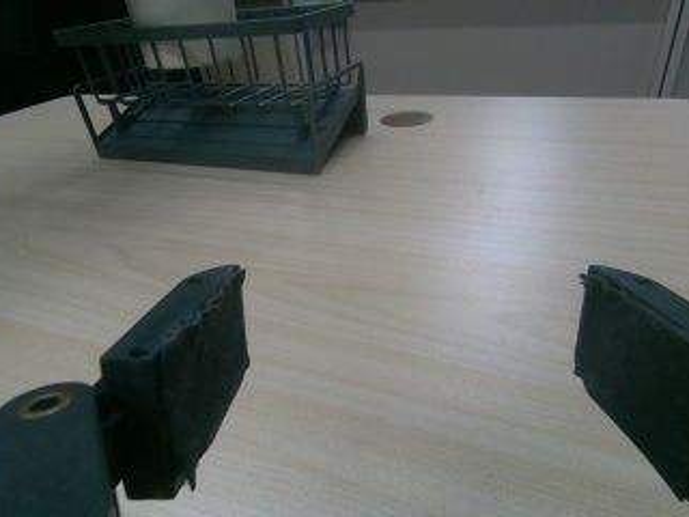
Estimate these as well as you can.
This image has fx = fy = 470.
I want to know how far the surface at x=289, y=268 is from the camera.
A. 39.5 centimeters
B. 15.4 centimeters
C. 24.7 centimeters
C
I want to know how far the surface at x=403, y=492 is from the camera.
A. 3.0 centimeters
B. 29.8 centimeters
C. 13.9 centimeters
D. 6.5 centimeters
C
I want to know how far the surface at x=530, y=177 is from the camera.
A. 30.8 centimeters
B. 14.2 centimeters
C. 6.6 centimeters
A
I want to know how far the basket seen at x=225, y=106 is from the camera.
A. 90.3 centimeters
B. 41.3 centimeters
B
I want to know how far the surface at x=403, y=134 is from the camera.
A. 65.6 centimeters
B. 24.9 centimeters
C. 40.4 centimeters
C
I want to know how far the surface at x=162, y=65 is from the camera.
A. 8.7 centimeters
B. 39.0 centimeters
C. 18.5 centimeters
B
